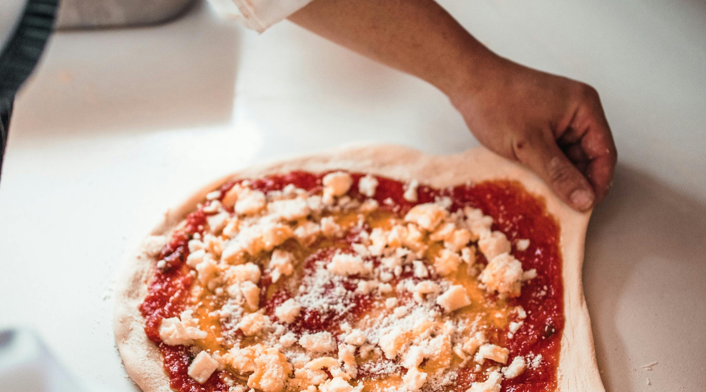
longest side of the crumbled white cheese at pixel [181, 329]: 1 in
